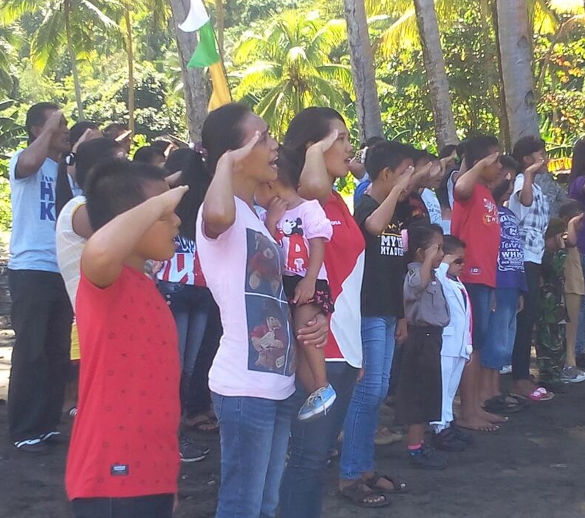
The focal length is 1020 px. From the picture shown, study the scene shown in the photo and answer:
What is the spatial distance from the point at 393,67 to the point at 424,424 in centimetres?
2126

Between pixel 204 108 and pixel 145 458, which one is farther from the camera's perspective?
pixel 204 108

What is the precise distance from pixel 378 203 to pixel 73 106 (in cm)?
4785

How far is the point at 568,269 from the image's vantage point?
28.2ft

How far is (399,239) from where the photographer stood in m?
5.47

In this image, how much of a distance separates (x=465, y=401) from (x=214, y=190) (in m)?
4.23

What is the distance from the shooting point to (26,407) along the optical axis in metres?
6.30

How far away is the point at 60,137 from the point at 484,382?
11.8 feet

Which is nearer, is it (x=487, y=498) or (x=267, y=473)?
(x=267, y=473)

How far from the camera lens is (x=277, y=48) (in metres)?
36.4

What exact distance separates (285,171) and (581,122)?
79.6 ft

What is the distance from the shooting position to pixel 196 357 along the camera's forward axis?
21.2 ft

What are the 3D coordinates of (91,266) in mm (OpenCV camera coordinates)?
(-572, 21, 2904)

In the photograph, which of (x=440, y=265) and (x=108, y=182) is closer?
(x=108, y=182)

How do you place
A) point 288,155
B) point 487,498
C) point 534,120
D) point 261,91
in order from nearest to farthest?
point 288,155 < point 487,498 < point 534,120 < point 261,91

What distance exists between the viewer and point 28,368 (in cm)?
623

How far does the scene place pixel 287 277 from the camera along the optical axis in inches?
157

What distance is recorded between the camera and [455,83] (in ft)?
79.4

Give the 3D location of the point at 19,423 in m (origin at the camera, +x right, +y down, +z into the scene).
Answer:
(-1.70, 1.02, 6.34)

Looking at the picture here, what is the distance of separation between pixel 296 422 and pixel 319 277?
58 centimetres

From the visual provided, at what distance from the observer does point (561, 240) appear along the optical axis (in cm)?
804

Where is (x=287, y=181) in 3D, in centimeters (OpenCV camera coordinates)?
(-2, -32, 416)

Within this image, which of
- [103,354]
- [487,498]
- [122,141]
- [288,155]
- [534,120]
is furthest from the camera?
[534,120]
